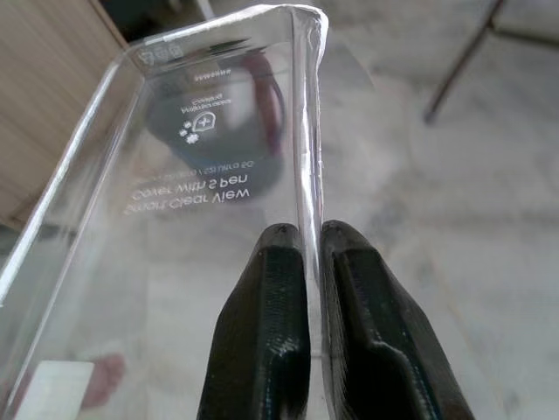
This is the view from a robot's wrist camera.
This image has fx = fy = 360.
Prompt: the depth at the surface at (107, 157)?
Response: Approximately 14.5 centimetres.

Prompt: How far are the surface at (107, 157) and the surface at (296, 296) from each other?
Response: I get 11.6 centimetres.

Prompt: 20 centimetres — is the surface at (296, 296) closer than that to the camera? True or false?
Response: True

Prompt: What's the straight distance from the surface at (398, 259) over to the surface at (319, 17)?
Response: That's roughly 69.1 centimetres.

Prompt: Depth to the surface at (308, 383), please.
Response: The surface at (308, 383) sits about 6.3 centimetres away.

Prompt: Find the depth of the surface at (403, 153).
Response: Around 87.3 centimetres.

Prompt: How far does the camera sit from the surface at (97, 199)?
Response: About 13.5 centimetres.

